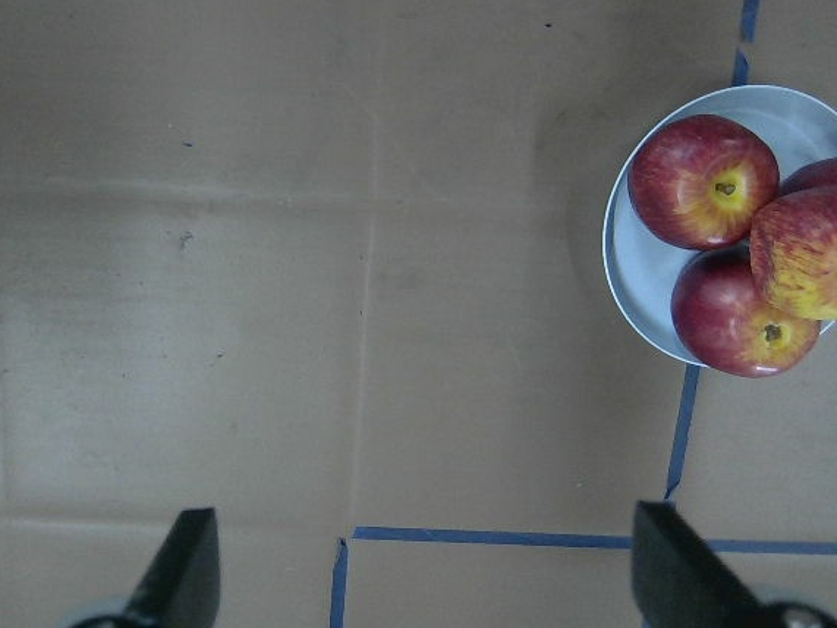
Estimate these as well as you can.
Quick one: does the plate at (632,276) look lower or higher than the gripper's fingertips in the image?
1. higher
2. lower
1
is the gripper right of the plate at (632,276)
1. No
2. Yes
1
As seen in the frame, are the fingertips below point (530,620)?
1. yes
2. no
2
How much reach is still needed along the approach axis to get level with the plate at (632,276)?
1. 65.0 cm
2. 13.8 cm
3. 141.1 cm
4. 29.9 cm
4
